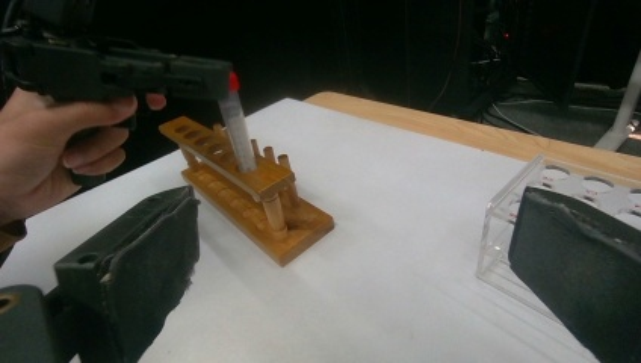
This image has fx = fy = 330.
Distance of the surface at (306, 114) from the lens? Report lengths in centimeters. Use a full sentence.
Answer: The camera is separated from the surface at (306, 114) by 57.5 cm.
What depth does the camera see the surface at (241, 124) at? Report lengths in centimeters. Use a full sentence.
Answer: Seen from the camera, the surface at (241, 124) lies at a depth of 25.9 cm.
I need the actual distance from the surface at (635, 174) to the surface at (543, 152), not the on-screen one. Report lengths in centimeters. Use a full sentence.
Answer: The direct distance between the surface at (635, 174) and the surface at (543, 152) works out to 8.7 cm.
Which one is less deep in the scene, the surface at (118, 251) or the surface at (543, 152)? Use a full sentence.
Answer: From the camera's viewpoint, the closer of the surface at (118, 251) and the surface at (543, 152) is the surface at (118, 251).
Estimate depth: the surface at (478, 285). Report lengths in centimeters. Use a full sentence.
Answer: The depth of the surface at (478, 285) is 24.8 cm.
